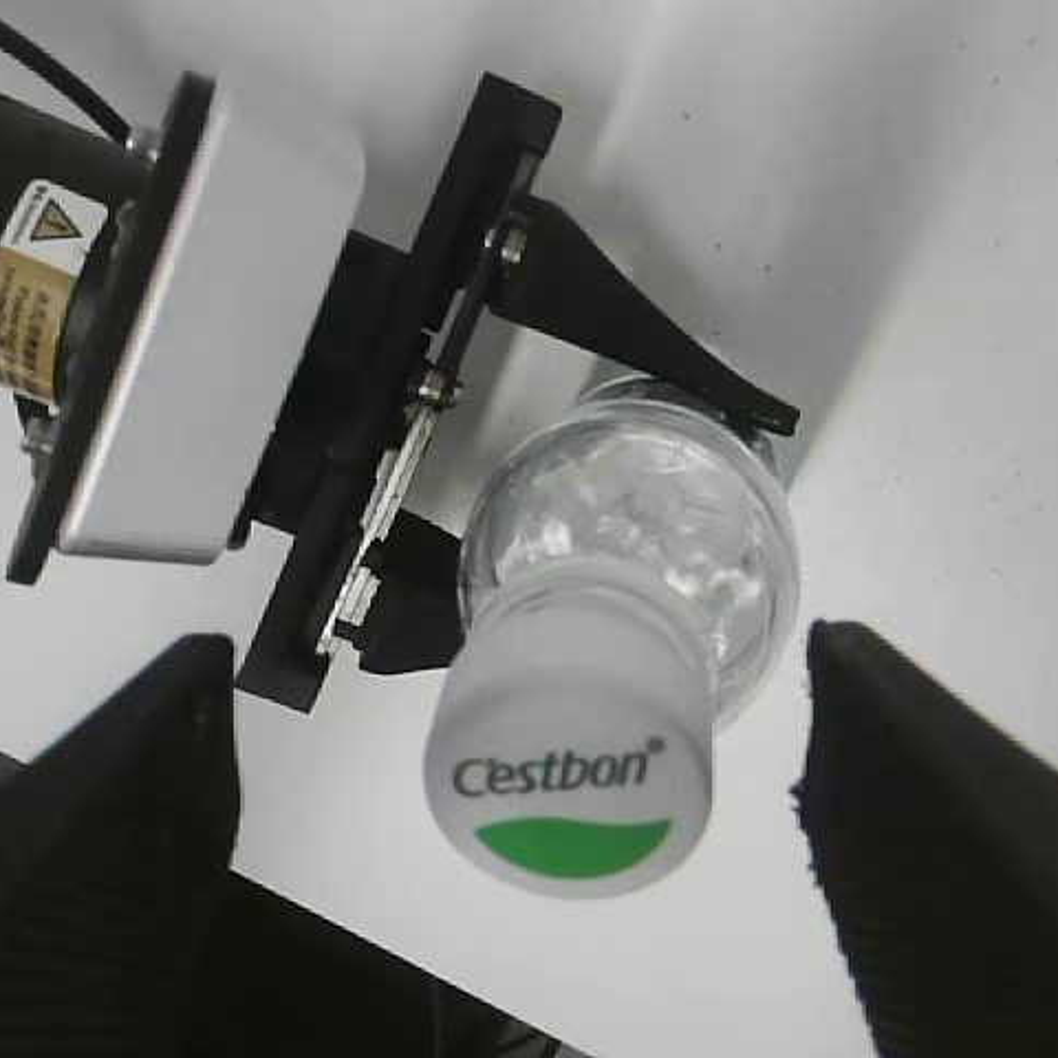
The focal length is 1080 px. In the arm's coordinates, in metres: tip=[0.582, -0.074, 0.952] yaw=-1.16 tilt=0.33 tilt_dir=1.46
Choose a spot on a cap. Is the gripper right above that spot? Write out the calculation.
Cap: at (574, 763)
Going straight down, the gripper lands at: (521, 715)
Error right in the image ≈ 0.007 m
Error up in the image ≈ -0.001 m
Image right, in the arm's axes = (cos(yaw), sin(yaw)) = (cos(-1.16), sin(-1.16)) = (0.399, -0.917)
Image up, in the arm's axes = (-sin(yaw), cos(yaw)) = (0.917, 0.399)
Move = error right × image right + error up × image up = 0.007 × (0.399, -0.917) + (-0.001) × (0.917, 0.399) = (0.002, -0.007) m
New position = tip + move = (0.582, -0.074) + (0.002, -0.007) = (0.584, -0.081) m
Distance to move = √(0.002² + (-0.007)²) = 0.007 m
Lined up (within 0.02 m)? 0.007 < 0.02, so yes
